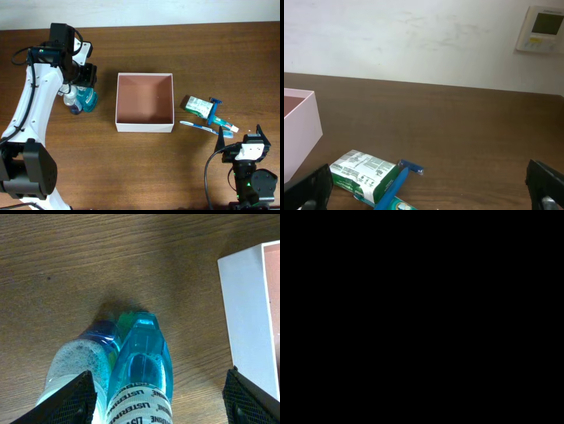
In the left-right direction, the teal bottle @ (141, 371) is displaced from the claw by 0.4 inches left.
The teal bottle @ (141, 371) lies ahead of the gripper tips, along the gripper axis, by 0.6 inches.
